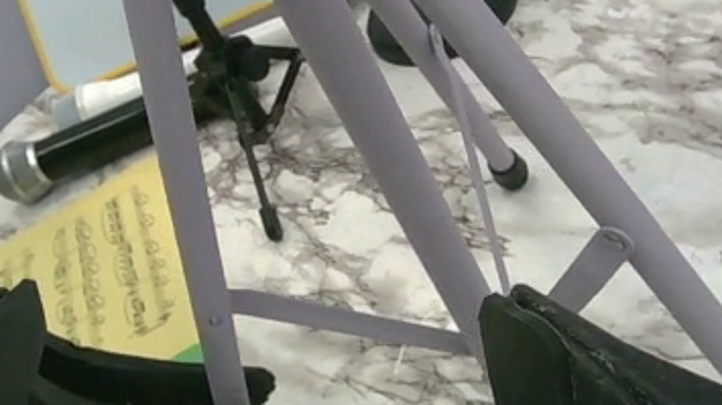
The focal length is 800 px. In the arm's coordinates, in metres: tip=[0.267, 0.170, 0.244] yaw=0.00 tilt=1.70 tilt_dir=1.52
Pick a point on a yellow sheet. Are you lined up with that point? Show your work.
Yellow sheet: pixel (100, 259)
Spot straight below the gripper: below the image
Gap right in the image: about -0.245 m
Gap up in the image: about 0.305 m
Image right, in the arm's axes = (cos(yaw), sin(yaw)) = (cos(0.00), sin(0.00)) = (1.000, 0.000)
Image up, in the arm's axes = (-sin(yaw), cos(yaw)) = (0.000, 1.000)
Move = gap right * image right + gap up * image up = -0.245 * (1.000, 0.000) + 0.305 * (0.000, 1.000) = (-0.245, 0.305) m
Target = tip + move = (0.267, 0.170) + (-0.245, 0.305) = (0.022, 0.475) m
Length of the move = sqrt((-0.245)^2 + 0.305^2) = 0.391 m
Lined up (within 0.02 m)? 0.391 >= 0.02, so no
